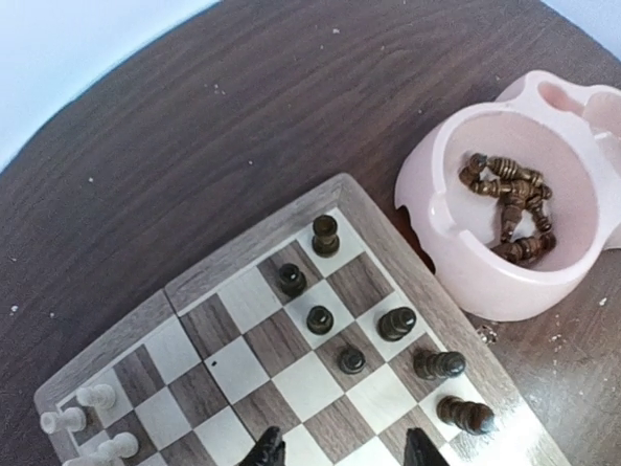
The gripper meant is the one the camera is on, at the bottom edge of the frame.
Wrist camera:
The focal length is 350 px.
How far does the hand need to go straight ahead to be even with the board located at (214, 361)?
A: 195 mm
B: 87 mm
C: 58 mm
D: 130 mm
B

What is the current distance between the fingertips and the pink double bowl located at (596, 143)?
A: 128 mm
B: 278 mm
C: 1307 mm
D: 603 mm
B

How far laterally do the gripper fingers have to travel to be aligned with the board?
A: right: 77 mm
B: left: 77 mm
B

